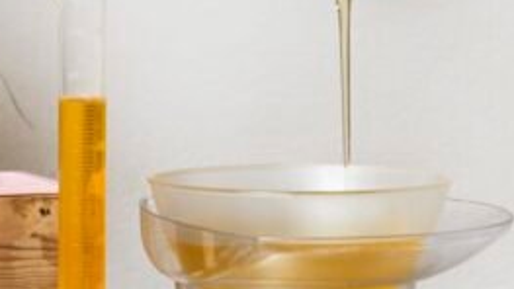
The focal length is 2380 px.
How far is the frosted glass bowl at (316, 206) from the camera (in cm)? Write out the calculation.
Opposite edges: (151, 202), (445, 202)
Real span ≈ 14.8 cm
Span in pixels = 445 - 151 = 294 px
Distance = focal length · real span / span in pixels = 2380 · 14.8 / 294 = 119.8 cm
